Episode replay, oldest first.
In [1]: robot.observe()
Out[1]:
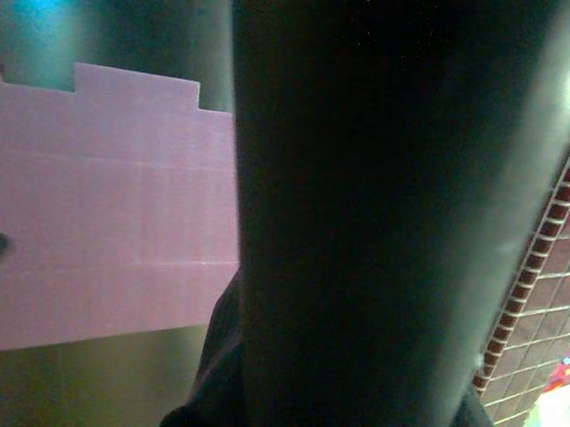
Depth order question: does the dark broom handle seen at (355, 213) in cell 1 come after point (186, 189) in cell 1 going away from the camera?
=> No.
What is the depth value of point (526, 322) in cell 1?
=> About 373 mm.
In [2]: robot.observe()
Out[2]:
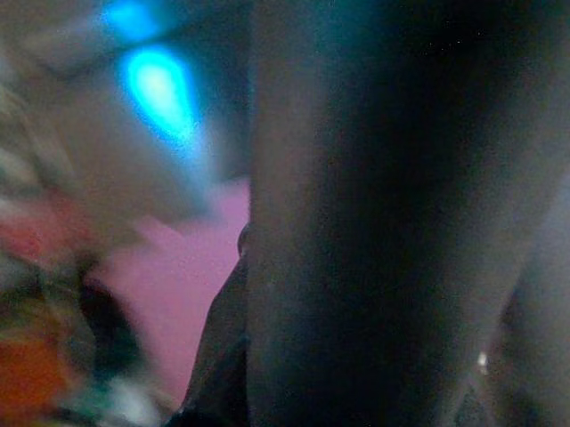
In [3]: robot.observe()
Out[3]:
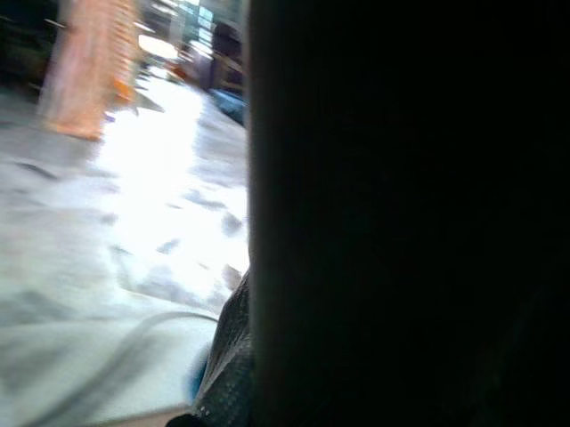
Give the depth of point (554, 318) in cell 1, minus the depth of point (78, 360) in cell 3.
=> -499 mm.
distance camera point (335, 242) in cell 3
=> About 51 mm.
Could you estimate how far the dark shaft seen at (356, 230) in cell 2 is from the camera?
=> About 45 mm.
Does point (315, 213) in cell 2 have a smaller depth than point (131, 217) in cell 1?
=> Yes.
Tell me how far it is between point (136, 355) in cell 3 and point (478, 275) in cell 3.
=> About 1045 mm.
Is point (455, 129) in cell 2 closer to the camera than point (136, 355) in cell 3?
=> Yes.
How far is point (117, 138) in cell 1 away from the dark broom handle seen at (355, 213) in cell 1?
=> About 491 mm.
